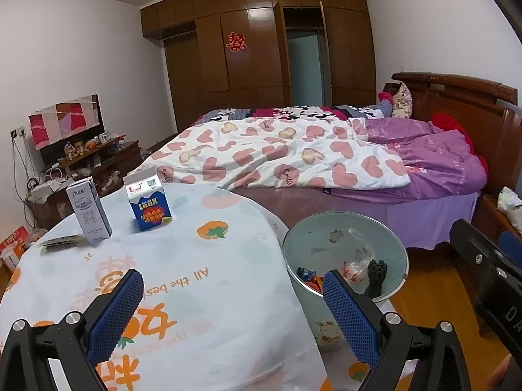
> Figure out the length of the milk carton seen at (148, 201). Report lengths in cm. Digits only.
11.6
> What's the distance to the round bin from the camera position, in cm? Digits only.
44.6
> Where along the depth axis is the milk carton seen at (148, 201), counting from the camera, in cm? Digits only.
41.8
